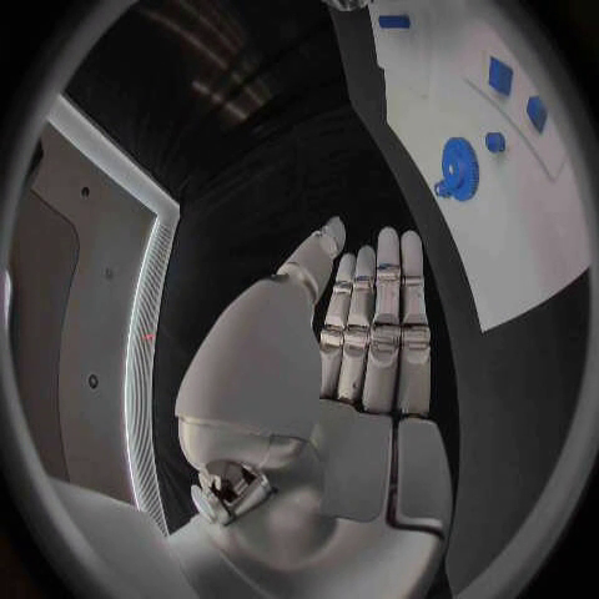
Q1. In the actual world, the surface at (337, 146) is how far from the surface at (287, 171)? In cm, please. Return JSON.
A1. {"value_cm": 36.1}

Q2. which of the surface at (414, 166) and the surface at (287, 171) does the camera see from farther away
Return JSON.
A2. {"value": "surface at (287, 171)"}

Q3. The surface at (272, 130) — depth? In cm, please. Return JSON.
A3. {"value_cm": 117.7}

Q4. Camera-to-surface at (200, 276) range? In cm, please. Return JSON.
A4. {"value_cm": 109.8}

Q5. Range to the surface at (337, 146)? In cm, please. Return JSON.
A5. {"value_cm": 91.9}

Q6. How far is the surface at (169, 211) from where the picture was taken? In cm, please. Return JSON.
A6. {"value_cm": 137.0}

